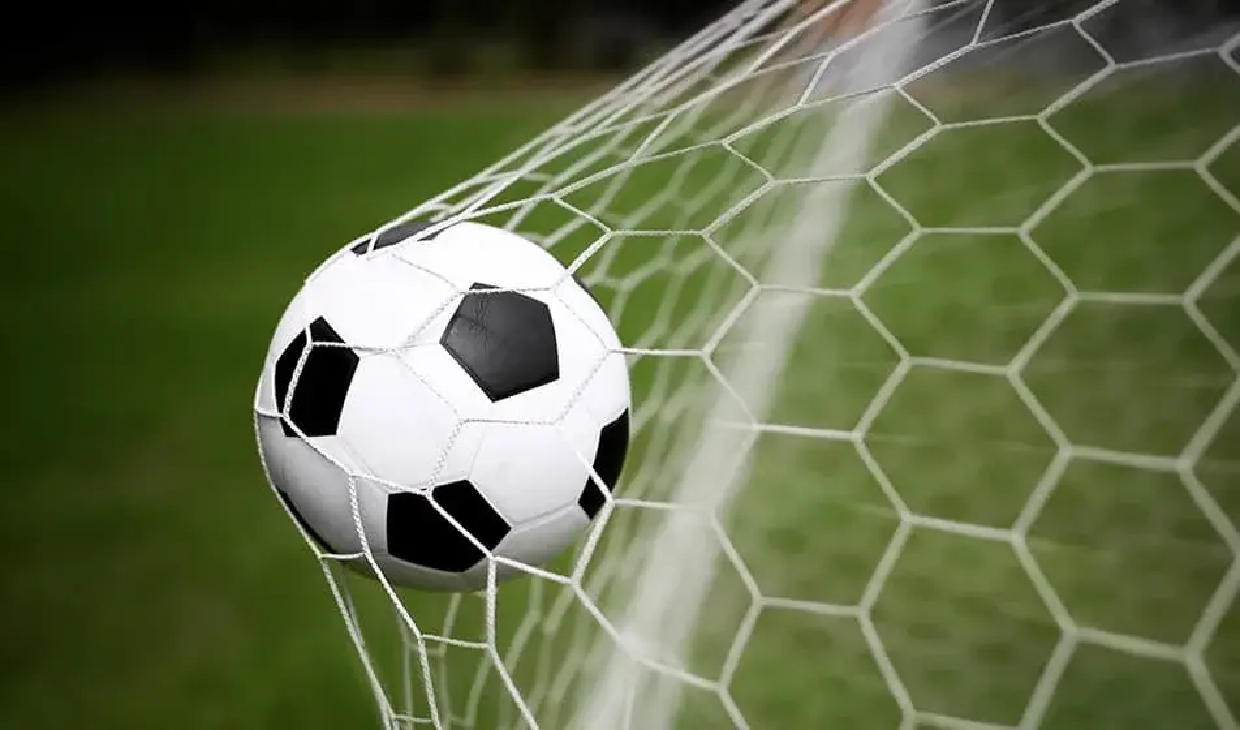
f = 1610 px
Q: Where along the depth axis is the black pentagon panel at (439, 532), counting from the camera? Reply in plain English.
A: Somewhere near 0.941 m.
Q: Depth reading at pixel (487, 288)? Reply in plain English.
A: It's about 0.968 m away.
Q: What's the depth to the soccer ball at (443, 404)? Reply in plain English.
A: Approximately 0.928 m.
Q: Give the depth of pixel (552, 441) relative to the camera. Reply in plain English.
A: Somewhere near 0.948 m.
Q: How much distance lies between the black pentagon panel at (439, 532) and the soccer ball at (443, 404), point to point? Reply in plain English.
A: They're about 0.076 m apart.
Q: Give an estimate of the distance between pixel (552, 441) and pixel (367, 425). Reply in plain English.
A: Best guess: 0.108 m.
